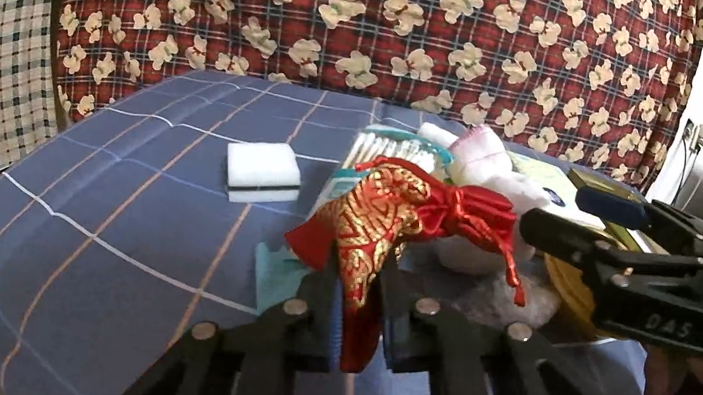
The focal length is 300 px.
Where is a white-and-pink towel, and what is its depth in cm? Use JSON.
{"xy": [488, 157], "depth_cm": 24.0}
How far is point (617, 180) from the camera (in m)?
0.610
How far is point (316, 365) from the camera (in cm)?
6.4
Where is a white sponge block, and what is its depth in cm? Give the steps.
Pixel: (263, 172)
Endpoints: (226, 173), (300, 171)
Size in pixels = sqrt((300 - 226)^2 + (173 - 171)^2) = 74 px
Physical size: about 5.7 cm
Depth = focal length * physical size / size in pixels = 300 * 5.7 / 74 = 23.1 cm
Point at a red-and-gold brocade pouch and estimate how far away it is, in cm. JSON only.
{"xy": [385, 211], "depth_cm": 10.7}
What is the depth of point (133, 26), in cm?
45.6
